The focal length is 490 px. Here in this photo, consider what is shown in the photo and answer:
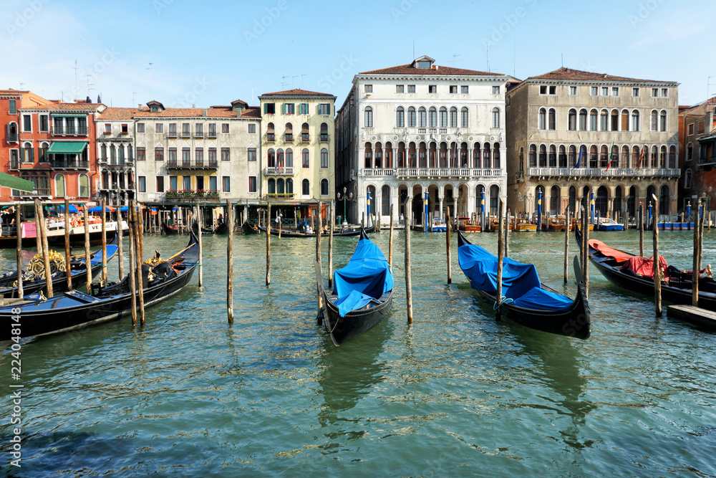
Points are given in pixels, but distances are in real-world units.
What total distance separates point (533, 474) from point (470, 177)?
26814mm

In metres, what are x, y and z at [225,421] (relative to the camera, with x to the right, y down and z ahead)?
(-1.23, 1.68, 4.54)

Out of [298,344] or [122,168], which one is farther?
[122,168]

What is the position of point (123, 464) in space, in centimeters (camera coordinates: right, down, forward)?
(-184, 177, 385)

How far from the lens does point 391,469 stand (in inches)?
150

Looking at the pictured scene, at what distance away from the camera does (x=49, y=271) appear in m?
8.13

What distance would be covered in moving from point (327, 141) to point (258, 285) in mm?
19852

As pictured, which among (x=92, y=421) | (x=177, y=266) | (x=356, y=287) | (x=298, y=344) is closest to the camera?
(x=92, y=421)

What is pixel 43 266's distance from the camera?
970 cm

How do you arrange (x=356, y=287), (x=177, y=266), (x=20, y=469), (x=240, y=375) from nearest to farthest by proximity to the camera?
(x=20, y=469) → (x=240, y=375) → (x=356, y=287) → (x=177, y=266)

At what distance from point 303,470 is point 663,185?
33606 millimetres

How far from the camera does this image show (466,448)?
161 inches

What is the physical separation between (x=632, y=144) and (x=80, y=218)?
3063 centimetres

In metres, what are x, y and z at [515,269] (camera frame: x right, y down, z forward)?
(2.83, 0.55, 8.83)

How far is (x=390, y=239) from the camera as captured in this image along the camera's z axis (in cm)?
1084

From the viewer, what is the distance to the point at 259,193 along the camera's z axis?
29609mm

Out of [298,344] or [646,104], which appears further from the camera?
[646,104]

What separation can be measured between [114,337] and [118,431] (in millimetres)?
2919

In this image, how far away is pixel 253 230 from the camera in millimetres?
26984

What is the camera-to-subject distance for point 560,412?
184 inches

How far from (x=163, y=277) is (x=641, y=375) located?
7874mm

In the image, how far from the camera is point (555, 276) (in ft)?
39.3

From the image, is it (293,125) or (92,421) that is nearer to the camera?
(92,421)
